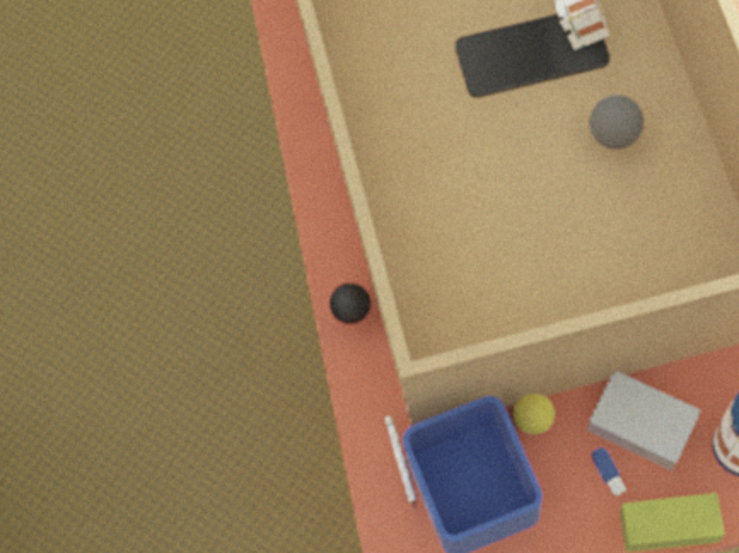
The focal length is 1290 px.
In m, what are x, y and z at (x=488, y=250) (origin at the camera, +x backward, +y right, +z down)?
(-1.341, 0.124, -0.027)

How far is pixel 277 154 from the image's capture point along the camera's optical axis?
2320mm

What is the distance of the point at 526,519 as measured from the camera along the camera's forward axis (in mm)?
1185

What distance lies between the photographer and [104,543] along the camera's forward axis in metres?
2.075

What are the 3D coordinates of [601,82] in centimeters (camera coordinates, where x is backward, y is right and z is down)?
(-140.5, 25.2, -21.0)

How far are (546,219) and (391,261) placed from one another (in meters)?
0.168

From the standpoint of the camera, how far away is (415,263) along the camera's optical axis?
1343 mm

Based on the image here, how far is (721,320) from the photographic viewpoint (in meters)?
1.194

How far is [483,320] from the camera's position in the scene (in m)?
1.312

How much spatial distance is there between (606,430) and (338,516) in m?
0.904

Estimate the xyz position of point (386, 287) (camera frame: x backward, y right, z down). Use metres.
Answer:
(-1.154, 0.015, 0.010)

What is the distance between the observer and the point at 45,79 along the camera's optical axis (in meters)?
2.424

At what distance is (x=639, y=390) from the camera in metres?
1.238

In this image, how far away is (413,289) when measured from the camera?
1.332m
